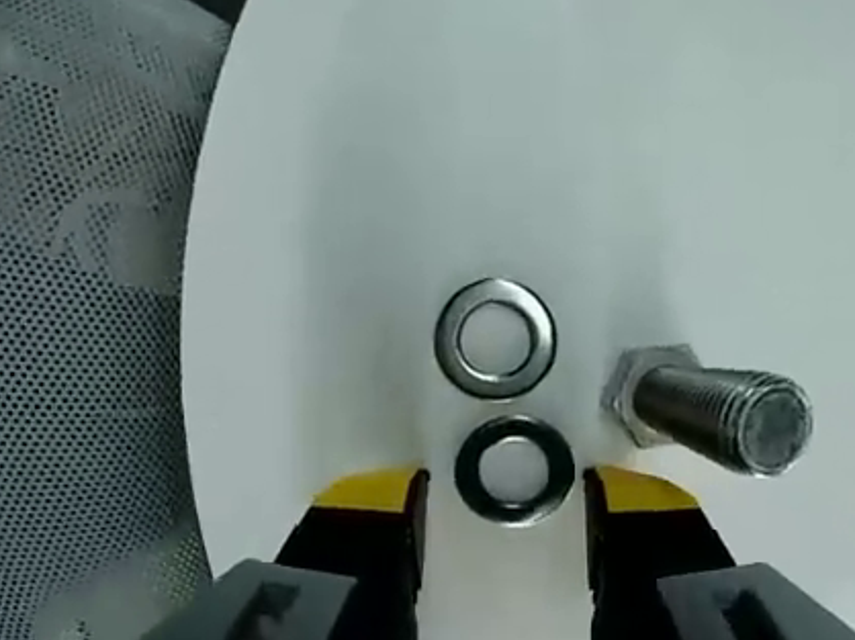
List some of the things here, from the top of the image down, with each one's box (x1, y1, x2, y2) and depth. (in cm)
- small metal ring: [434, 278, 556, 401], 13.0 cm
- small metal ring: [454, 415, 577, 525], 12.1 cm

